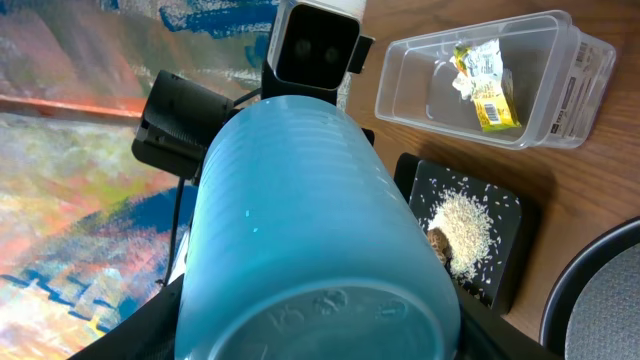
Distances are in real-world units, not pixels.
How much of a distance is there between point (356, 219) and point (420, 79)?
57.8 cm

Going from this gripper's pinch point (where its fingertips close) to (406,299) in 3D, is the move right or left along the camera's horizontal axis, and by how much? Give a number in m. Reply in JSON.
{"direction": "right", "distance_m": 0.019}

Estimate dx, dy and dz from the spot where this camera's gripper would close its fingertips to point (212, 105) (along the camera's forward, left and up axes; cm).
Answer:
(14.5, 7.7, 8.9)

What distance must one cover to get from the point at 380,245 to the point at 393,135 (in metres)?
0.663

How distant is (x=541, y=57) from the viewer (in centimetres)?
39.4

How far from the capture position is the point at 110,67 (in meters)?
0.772

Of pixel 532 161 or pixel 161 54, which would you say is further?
pixel 161 54

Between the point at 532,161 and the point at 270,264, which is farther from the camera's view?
the point at 532,161

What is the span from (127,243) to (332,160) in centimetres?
101.3

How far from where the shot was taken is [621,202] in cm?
31.7

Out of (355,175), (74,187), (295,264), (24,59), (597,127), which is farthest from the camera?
(74,187)

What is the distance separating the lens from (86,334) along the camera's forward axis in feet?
3.173

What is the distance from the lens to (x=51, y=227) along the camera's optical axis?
0.849m

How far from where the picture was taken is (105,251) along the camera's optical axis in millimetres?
912

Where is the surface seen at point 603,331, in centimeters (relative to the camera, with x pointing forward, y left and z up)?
(32.1, -28.5, -15.3)

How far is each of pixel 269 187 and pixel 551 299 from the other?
0.401 m

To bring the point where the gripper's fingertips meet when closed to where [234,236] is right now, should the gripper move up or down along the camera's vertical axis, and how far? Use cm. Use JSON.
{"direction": "up", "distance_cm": 2.2}

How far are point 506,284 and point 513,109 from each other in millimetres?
218

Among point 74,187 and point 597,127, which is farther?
point 74,187

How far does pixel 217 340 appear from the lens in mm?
66

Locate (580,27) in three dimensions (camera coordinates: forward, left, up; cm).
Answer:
(36.2, -29.7, 17.0)

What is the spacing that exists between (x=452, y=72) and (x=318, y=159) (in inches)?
21.11

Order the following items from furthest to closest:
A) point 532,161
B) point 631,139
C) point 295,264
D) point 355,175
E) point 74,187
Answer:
point 74,187
point 532,161
point 631,139
point 355,175
point 295,264

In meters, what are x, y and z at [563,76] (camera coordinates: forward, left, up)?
(0.302, -0.232, 0.096)

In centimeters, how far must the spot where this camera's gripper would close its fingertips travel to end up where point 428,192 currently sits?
52.2

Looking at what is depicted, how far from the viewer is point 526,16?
12.45 inches

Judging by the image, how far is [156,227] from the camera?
0.933m
